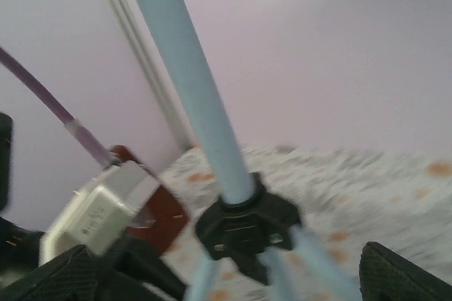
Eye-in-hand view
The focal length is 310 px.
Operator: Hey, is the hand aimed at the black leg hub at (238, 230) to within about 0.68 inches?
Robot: No
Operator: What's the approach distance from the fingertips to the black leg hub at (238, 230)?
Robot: 62 millimeters along the approach axis.
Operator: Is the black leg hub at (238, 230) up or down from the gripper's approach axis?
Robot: It's down.
